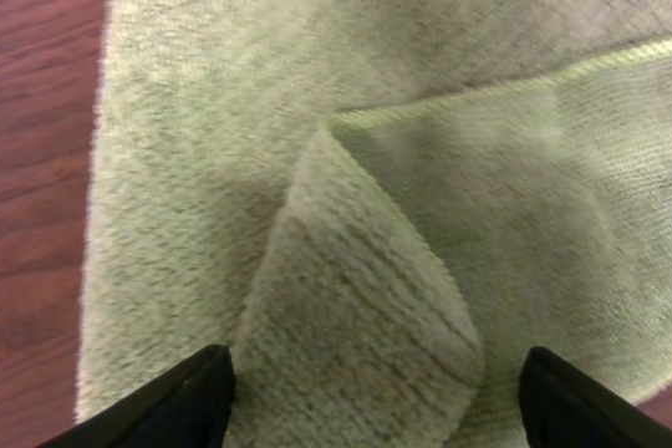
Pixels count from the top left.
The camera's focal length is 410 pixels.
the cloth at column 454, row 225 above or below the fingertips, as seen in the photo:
above
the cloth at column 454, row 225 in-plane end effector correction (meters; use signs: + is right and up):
(0.024, 0.021)
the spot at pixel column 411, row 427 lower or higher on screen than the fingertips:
lower
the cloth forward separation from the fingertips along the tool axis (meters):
0.033
